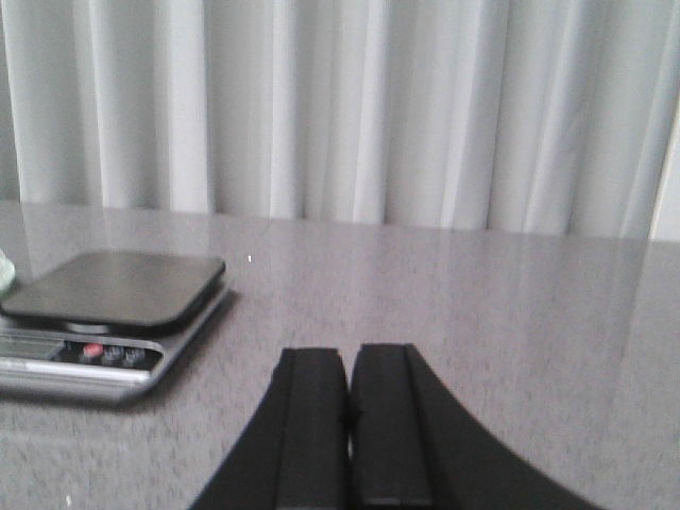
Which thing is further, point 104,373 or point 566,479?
point 104,373

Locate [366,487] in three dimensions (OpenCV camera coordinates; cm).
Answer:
(0.4, 3.3, 7.1)

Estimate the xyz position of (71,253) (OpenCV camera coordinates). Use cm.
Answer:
(-30.2, 1.2, 60.2)

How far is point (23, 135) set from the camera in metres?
0.793

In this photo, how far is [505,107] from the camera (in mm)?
759

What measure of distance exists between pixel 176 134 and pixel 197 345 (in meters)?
0.472

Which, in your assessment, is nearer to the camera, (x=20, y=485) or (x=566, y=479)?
(x=20, y=485)

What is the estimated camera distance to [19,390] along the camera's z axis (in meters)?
0.326

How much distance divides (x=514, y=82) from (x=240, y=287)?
49.4 centimetres

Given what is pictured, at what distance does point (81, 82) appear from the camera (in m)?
0.783

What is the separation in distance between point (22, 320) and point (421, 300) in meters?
0.338

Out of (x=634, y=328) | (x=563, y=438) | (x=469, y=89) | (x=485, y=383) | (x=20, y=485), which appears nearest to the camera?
(x=20, y=485)

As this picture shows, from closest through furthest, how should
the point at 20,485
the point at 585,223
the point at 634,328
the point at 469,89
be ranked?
1. the point at 20,485
2. the point at 634,328
3. the point at 469,89
4. the point at 585,223

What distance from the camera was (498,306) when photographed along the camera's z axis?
0.513m

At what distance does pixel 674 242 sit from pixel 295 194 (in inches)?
22.26

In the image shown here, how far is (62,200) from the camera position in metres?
0.837

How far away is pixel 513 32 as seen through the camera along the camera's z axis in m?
0.728

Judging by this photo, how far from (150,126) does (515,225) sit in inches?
22.89

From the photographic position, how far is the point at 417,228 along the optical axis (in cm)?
78.9

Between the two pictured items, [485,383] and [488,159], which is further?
[488,159]

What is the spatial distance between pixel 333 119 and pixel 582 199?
1.285 feet

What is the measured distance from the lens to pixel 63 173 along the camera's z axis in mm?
828

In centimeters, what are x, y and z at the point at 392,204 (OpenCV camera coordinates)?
(8.6, -5.9, 80.5)
